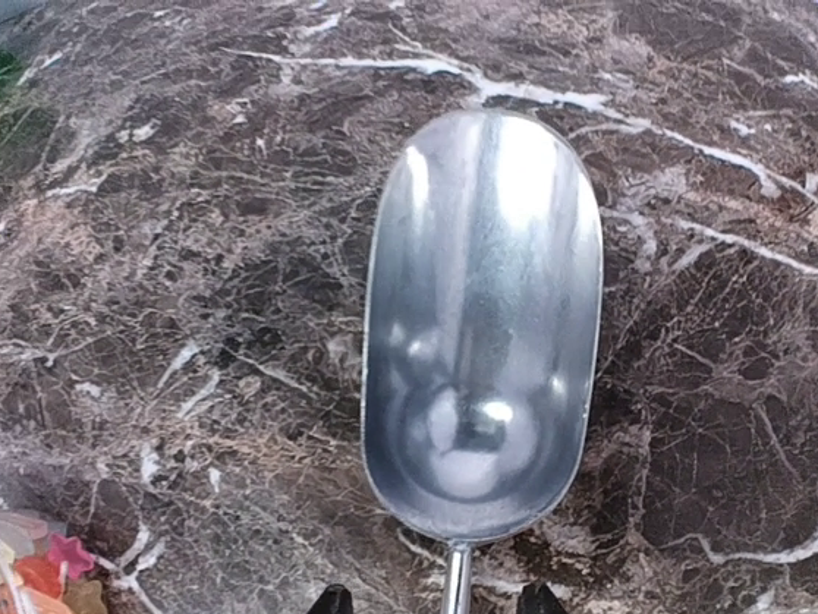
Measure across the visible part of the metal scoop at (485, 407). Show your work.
True size ≈ 5.8 cm
Opposite edges: (362, 397), (587, 417)
Size in pixels = √((587 - 362)² + (417 - 397)²) = 226 px
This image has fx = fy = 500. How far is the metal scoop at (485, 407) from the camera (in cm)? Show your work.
Depth = focal length × true size / size in pixels = 500 × 5.8 / 226 = 12.8 cm
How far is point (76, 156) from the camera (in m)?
0.21
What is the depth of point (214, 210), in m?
0.19
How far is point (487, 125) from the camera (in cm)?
11.6
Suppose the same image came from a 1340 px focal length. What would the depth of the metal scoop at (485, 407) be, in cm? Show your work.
Depth = focal length × true size / size in pixels = 1340 × 5.8 / 226 = 34.4 cm
